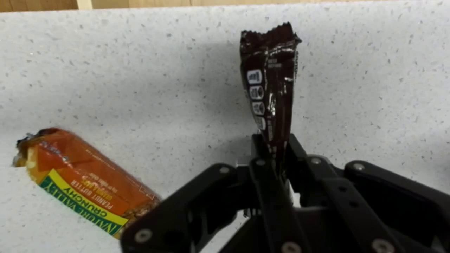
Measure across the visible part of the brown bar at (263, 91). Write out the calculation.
Real size ≈ 2.6 cm
Edges: (244, 89), (293, 95)
Apparent size = √((293 − 244)² + (95 − 89)²) = 49 px
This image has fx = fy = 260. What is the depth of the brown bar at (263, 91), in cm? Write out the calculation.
Distance = focal length × real size / apparent size = 260 × 2.6 / 49 = 13.8 cm
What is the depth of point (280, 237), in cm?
7.2
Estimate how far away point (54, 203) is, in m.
0.226
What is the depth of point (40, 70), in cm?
18.2
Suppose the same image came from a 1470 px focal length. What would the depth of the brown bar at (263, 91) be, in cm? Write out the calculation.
Distance = focal length × real size / apparent size = 1470 × 2.6 / 49 = 78.0 cm
